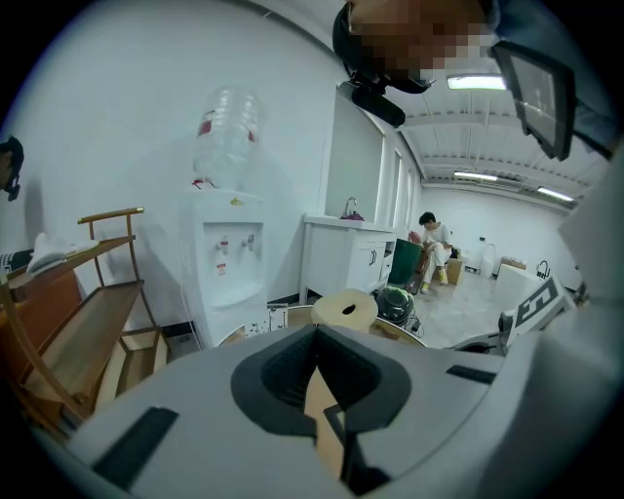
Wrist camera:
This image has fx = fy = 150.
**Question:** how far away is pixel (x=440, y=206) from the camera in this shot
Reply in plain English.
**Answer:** The depth is 11.5 feet.

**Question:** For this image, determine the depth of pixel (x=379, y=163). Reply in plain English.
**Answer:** It's about 6.8 feet away.

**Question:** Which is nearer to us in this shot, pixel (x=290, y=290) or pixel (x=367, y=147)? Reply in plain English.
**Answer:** I'd say pixel (x=290, y=290).

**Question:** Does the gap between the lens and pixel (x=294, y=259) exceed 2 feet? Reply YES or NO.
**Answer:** YES

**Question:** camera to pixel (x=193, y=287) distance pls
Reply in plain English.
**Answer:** It's roughly 1.5 feet from the lens.

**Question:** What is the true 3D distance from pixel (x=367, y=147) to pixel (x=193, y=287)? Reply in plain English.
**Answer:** Around 7.7 feet, point to point.

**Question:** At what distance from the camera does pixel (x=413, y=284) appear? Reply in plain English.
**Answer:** Somewhere near 5.5 feet.

